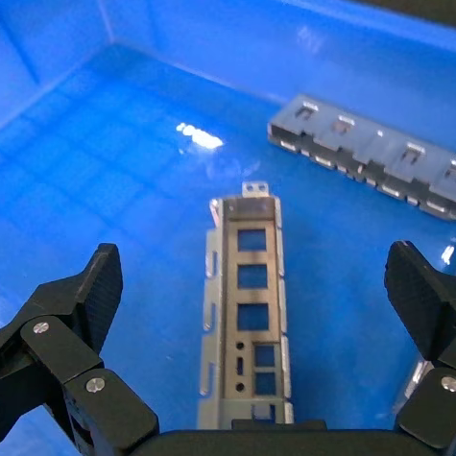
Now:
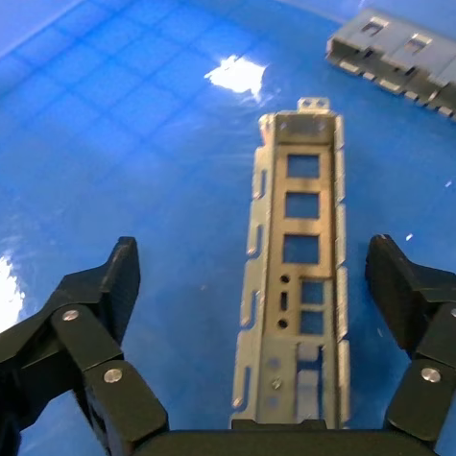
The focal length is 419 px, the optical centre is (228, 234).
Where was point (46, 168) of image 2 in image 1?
[21, 253]
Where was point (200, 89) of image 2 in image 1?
[158, 172]
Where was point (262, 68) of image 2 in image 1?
[213, 149]
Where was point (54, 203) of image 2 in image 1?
[29, 286]
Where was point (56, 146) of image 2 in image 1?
[29, 231]
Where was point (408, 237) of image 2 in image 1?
[343, 299]
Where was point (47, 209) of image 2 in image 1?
[23, 292]
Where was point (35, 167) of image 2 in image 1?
[10, 252]
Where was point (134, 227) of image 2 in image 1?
hidden
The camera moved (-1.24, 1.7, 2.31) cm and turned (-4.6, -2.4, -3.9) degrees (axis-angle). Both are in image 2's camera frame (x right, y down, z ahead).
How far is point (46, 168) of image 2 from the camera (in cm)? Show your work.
Same point in image 1: (21, 253)
Lens distortion: small
With the camera's turn undone = (21, 253) rotated by (4.6, 2.4, 3.9) degrees = (43, 206)
Disparity in y = 206 − 168 = 38 px
Pixels from centre = 206 − 234 = -28 px
Depth = (focal length × move down − pixels from centre × move ahead) / disparity = (419 × 1.7 − (-28) × 2.31) / 38 = (712.3 − (-64.68)) / 38 = 776.98 / 38 = 20.4 cm
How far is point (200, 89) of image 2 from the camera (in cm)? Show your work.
Same point in image 1: (158, 172)
Lens distortion: small
With the camera's turn undone = (158, 172) rotated by (4.6, 2.4, 3.9) degrees = (181, 134)
Disparity in y = 134 − 89 = 45 px
Pixels from centre = 134 − 234 = -100 px
Depth = (focal length × move down − pixels from centre × move ahead) / disparity = (419 × 1.7 − (-100) × 2.31) / 45 = (712.3 − (-231)) / 45 = 943.3 / 45 = 21.0 cm
